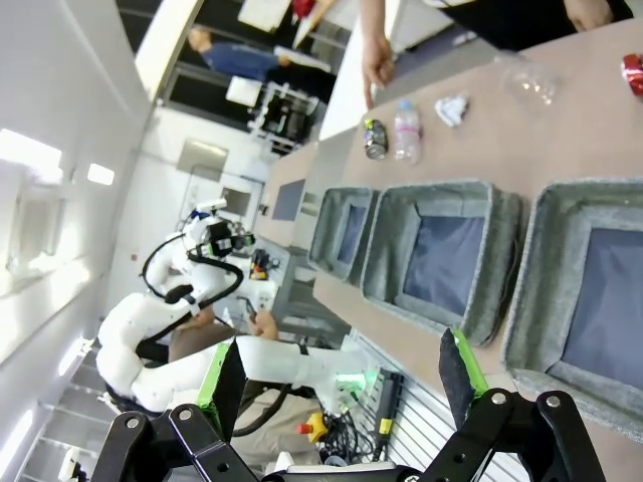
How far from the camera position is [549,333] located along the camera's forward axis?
0.37m

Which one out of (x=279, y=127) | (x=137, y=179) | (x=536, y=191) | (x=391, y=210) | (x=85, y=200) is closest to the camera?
(x=536, y=191)

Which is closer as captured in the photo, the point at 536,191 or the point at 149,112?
the point at 536,191

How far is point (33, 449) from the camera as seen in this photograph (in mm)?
2223

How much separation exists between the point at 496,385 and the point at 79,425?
3924 mm

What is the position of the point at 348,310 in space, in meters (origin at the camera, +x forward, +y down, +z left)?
(0.906, 0.148, -0.069)

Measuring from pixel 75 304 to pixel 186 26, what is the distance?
186.51 inches

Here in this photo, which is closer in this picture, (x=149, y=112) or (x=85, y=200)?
(x=85, y=200)

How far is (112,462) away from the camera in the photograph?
7.4 centimetres

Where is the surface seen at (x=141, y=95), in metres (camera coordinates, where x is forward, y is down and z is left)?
(4.635, -2.277, 2.625)

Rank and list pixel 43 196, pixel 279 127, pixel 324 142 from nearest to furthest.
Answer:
pixel 324 142
pixel 43 196
pixel 279 127

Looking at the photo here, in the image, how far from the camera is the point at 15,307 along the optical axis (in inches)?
85.11

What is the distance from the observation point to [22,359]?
236.7 cm

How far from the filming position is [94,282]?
4.68m

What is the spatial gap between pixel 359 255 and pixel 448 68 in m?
2.09

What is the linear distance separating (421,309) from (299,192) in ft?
4.82

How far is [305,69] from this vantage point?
324.5cm

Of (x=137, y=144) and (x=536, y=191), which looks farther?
(x=137, y=144)

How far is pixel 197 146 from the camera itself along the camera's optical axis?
5.94 meters

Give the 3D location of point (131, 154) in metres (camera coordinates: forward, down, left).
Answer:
(5.204, -1.545, 3.009)

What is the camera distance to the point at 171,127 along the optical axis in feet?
18.75

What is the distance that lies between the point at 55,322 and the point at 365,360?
373.9cm

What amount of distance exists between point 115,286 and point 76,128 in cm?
368.0
